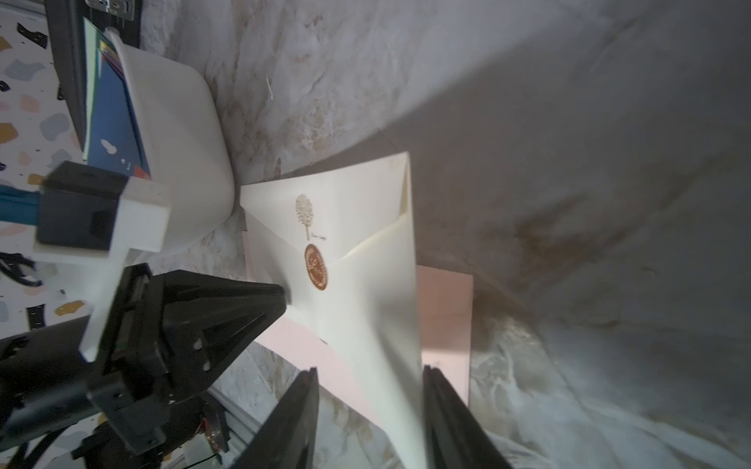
Operator: Please report the distance between the lens and the pink envelope at [444, 289]. A rough figure will do. Tell me briefly.
Robot: About 128 mm.
Operator: you're the gripper. is the cream envelope at [329, 223] less than 200 mm from your fingertips? Yes or no?
Robot: yes
Operator: What's the lateral misalignment of the pink envelope at [444, 289] relative to the jaws? A rough figure will do. Tell me briefly.
Robot: It's 35 mm to the right.
